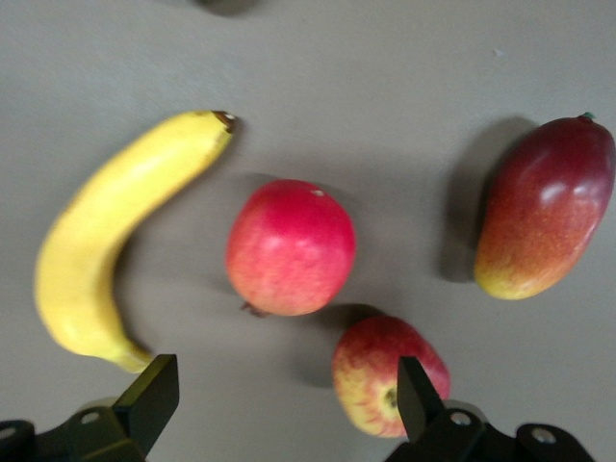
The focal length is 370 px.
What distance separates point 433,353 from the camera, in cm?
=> It's 23.6 cm away.
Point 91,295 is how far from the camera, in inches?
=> That's 9.0 in.
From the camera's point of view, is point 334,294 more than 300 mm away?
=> no
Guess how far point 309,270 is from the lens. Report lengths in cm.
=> Depth: 19.4 cm.
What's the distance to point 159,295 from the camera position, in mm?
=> Close to 265 mm.
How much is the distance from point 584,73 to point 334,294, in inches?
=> Estimated: 8.9 in.
